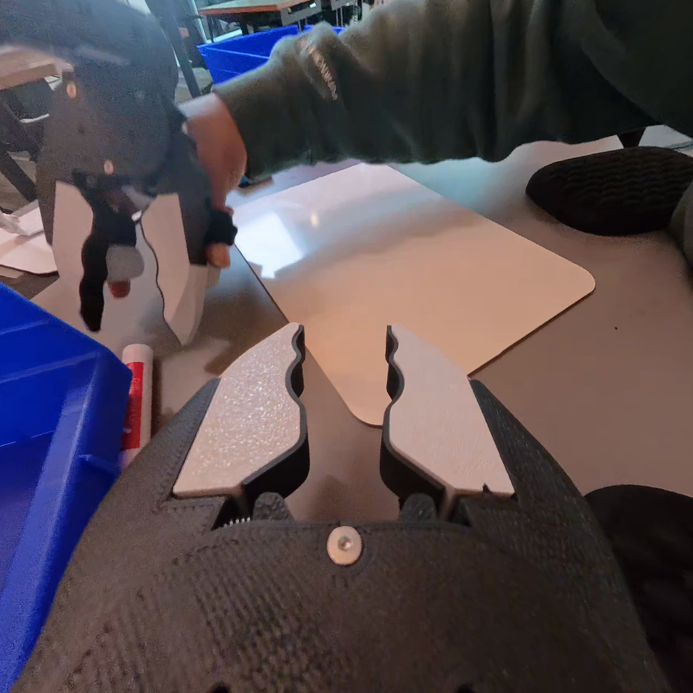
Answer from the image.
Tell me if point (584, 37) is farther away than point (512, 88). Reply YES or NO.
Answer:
NO
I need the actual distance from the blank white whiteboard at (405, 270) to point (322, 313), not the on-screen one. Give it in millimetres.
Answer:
87 mm
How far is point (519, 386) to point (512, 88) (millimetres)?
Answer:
228 mm
